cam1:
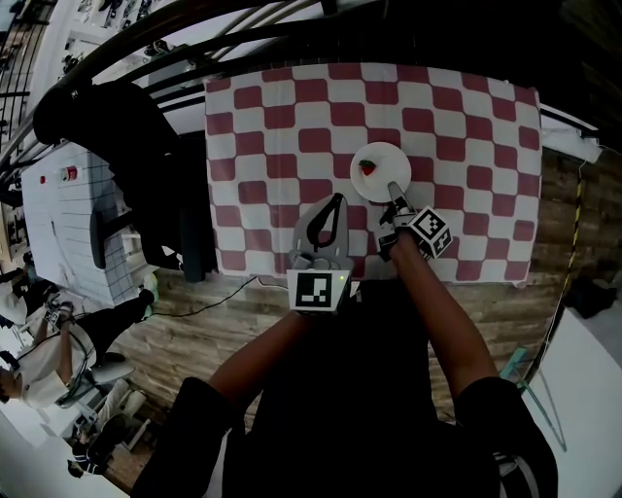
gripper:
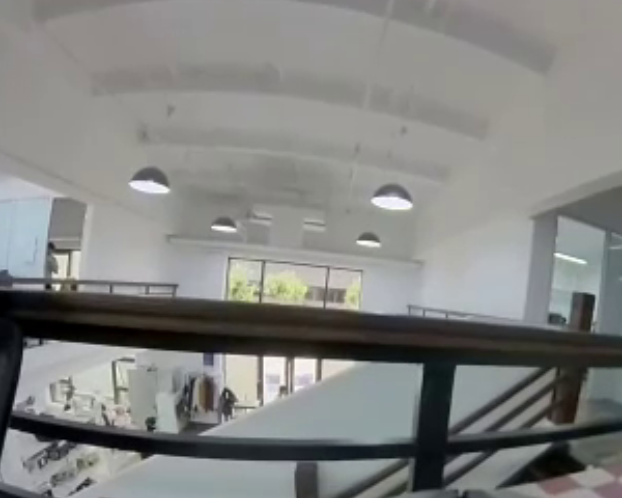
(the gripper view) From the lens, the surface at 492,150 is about 355 centimeters away.
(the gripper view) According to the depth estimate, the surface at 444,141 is 406 centimeters from the camera.
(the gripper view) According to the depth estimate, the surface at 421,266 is 516 centimeters from the camera.
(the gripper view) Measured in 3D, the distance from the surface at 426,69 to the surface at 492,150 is 129 centimeters.
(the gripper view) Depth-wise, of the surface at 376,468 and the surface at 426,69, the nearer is the surface at 376,468.
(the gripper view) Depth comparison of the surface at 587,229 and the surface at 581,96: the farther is the surface at 587,229.
